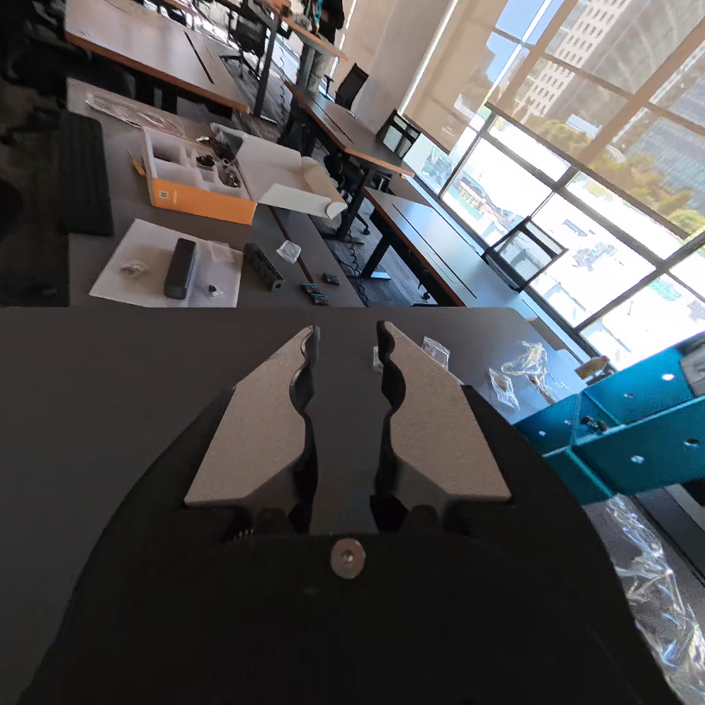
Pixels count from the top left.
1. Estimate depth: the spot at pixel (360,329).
35.2cm
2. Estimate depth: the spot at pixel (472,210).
377.6cm
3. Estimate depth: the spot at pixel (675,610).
28.6cm
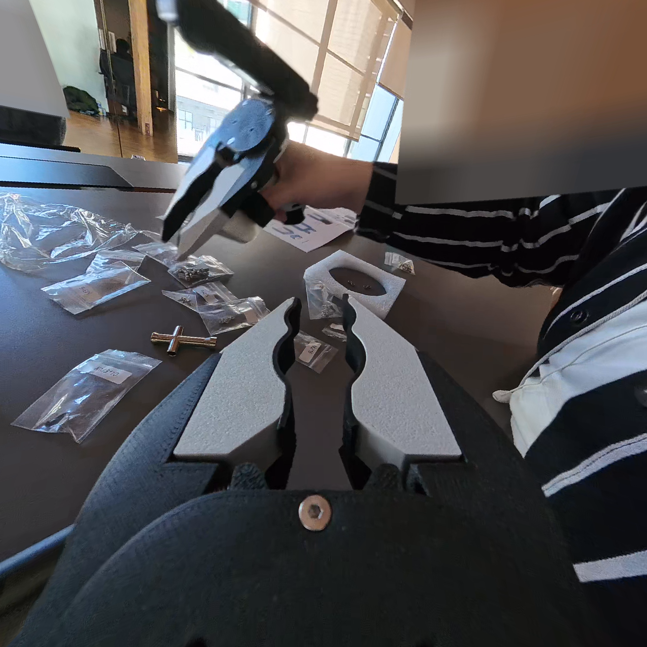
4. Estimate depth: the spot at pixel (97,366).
17.3cm
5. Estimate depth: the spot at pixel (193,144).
332.8cm
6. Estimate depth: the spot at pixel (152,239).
31.7cm
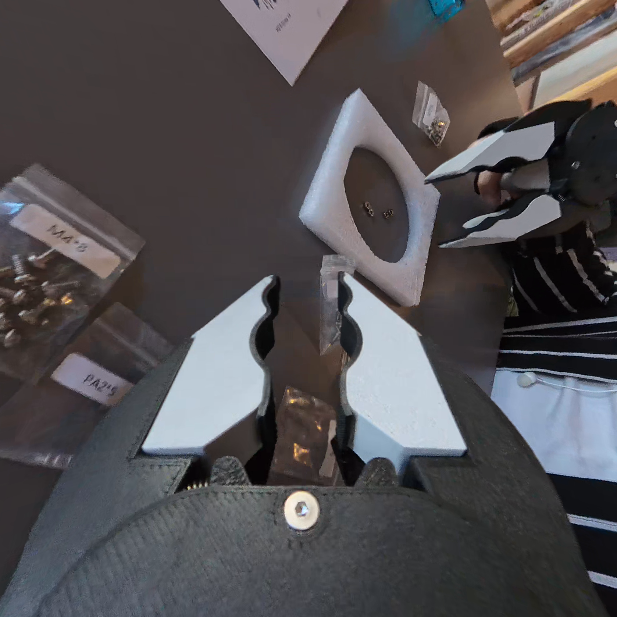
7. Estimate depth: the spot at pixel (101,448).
6.5cm
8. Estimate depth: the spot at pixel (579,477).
24.0cm
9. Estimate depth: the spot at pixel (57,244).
10.1cm
